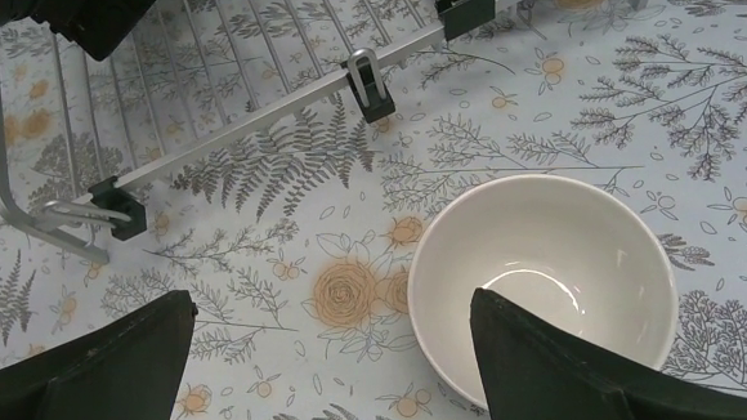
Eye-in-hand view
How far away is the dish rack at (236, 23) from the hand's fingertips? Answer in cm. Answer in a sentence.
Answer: Measured from the fingertips, the dish rack at (236, 23) is 35 cm away.
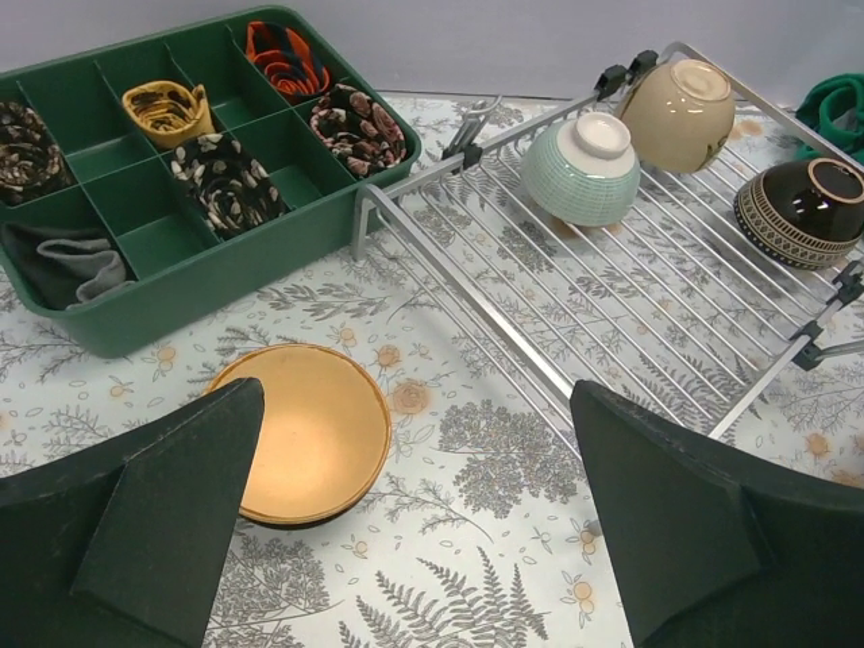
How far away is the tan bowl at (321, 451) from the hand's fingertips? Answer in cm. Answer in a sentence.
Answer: Measured from the fingertips, the tan bowl at (321, 451) is 23 cm away.
